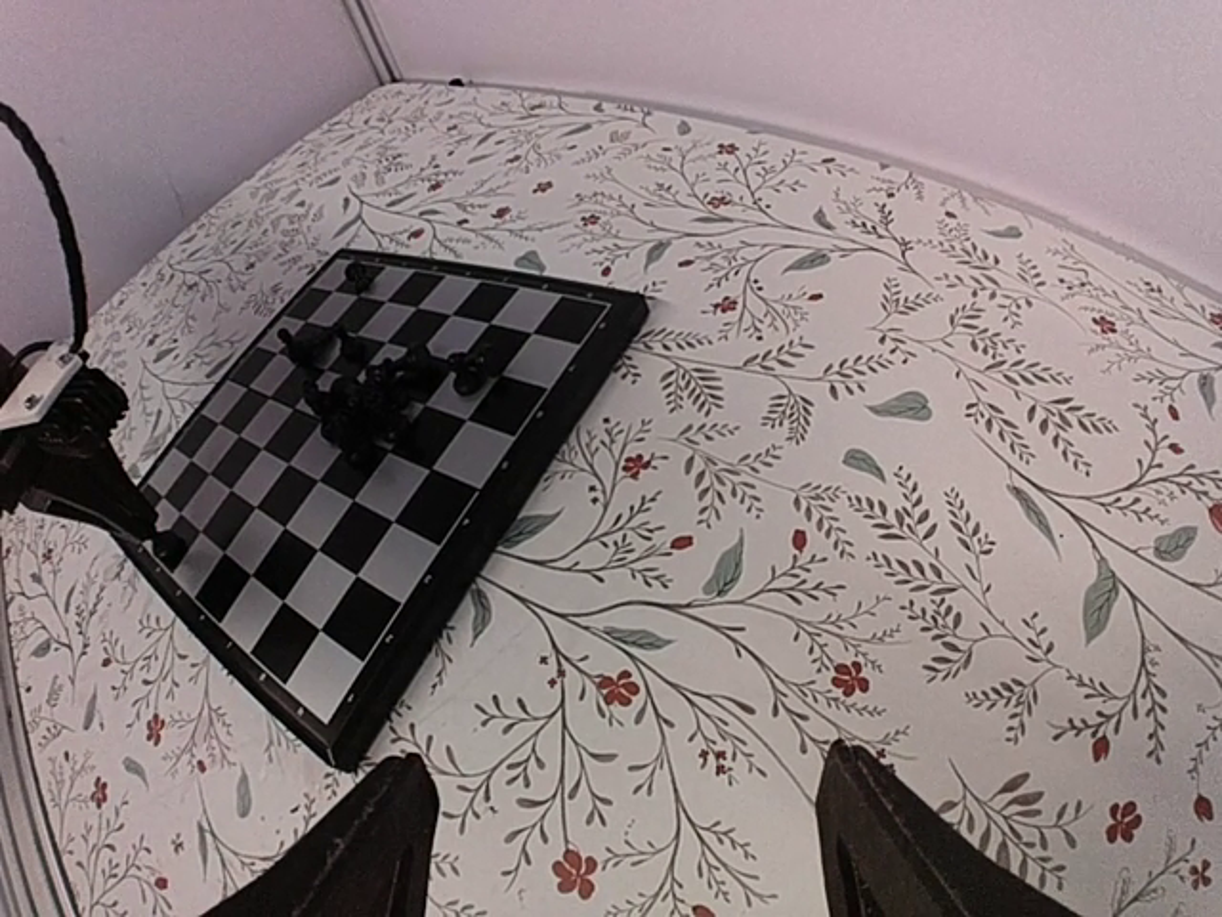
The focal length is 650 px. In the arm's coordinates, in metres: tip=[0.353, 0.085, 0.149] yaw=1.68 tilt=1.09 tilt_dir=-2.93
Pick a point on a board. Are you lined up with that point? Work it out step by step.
Board: at (382, 574)
Where the gripper would land if it went straight down: (706, 830)
Offset right in the image ≈ -0.138 m
Offset up in the image ≈ 0.113 m
Image right, in the arm's axes = (cos(yaw), sin(yaw)) = (cos(1.68), sin(1.68)) = (-0.109, 0.994)
Image up, in the arm's axes = (-sin(yaw), cos(yaw)) = (-0.994, -0.109)
Move = offset right × image right + offset up × image up = -0.138 × (-0.109, 0.994) + 0.113 × (-0.994, -0.109) = (-0.097, -0.149) m
Target = tip + move = (0.353, 0.085) + (-0.097, -0.149) = (0.256, -0.064) m
Distance to move = √((-0.097)² + (-0.149)²) = 0.178 m
Lined up (within 0.02 m)? 0.178 ≥ 0.02, so no
